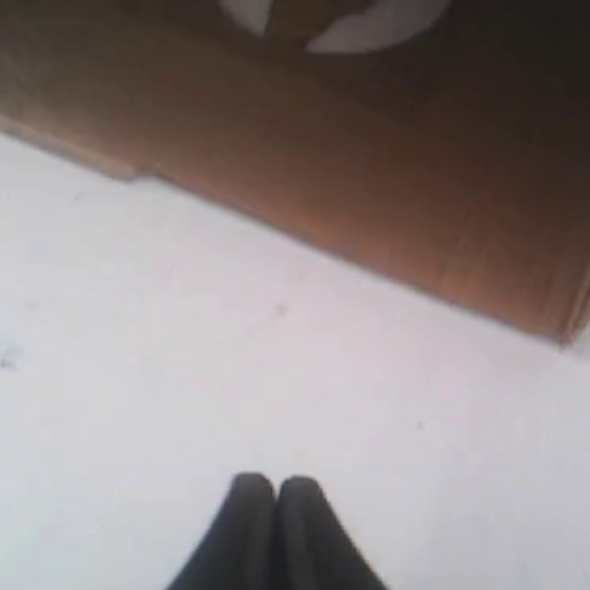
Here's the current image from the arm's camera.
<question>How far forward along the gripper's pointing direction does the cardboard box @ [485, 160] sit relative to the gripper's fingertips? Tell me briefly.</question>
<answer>Around 11.1 cm to go.</answer>
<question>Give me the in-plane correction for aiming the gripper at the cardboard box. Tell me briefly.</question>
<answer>I'd say 5.5 cm right and 4.5 cm up.</answer>
